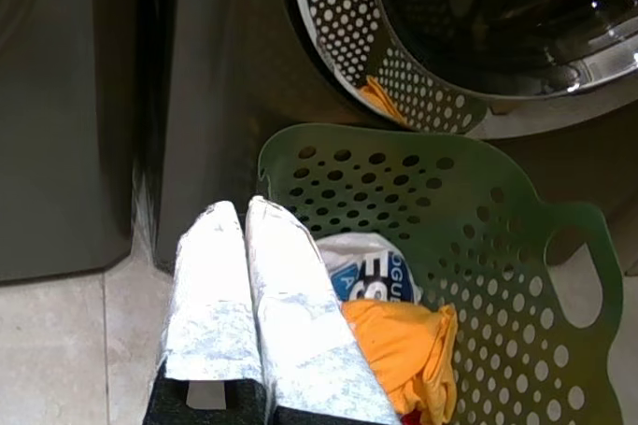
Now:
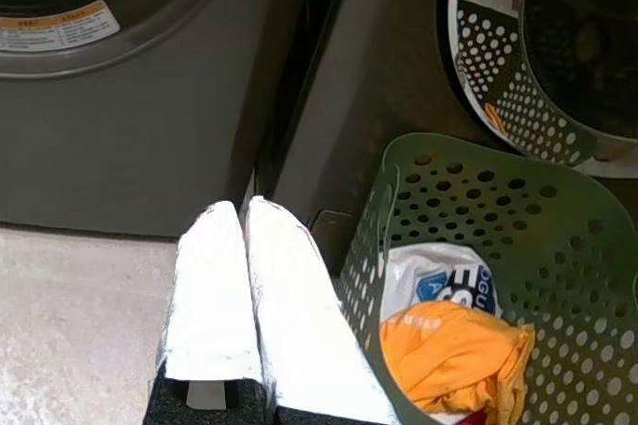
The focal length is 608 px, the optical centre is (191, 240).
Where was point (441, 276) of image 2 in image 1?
[351, 268]
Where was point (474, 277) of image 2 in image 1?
[386, 266]
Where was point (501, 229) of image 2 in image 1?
[405, 209]
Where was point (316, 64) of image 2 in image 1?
[168, 69]
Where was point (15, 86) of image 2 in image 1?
out of view
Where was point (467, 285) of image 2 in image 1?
[379, 275]
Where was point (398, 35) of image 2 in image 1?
[247, 25]
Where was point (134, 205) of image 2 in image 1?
[8, 250]
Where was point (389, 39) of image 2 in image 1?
[238, 31]
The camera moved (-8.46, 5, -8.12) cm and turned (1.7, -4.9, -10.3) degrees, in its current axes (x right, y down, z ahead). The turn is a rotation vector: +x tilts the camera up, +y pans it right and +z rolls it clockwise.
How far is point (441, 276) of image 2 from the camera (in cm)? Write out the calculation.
In image 1: (351, 268)
Lens distortion: small
Without the rotation = (351, 268) rotated by (-1.7, 4.9, 10.3) degrees = (399, 321)
Shift in y = 321 - 276 = 45 px
Pixels from centre = 321 - 240 = 81 px
Depth = (focal length * move down - pixels from centre * move ahead) / shift = (608 * 5 - 81 * (-8.12)) / 45 = (3040 - (-657.72)) / 45 = 3697.72 / 45 = 82.2 cm
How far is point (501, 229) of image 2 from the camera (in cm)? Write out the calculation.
In image 1: (405, 209)
Lens distortion: small
Without the rotation = (405, 209) rotated by (-1.7, 4.9, 10.3) degrees = (466, 271)
Shift in y = 271 - 229 = 42 px
Pixels from centre = 271 - 240 = 31 px
Depth = (focal length * move down - pixels from centre * move ahead) / shift = (608 * 5 - 31 * (-8.12)) / 42 = (3040 - (-251.72)) / 42 = 3291.72 / 42 = 78.4 cm
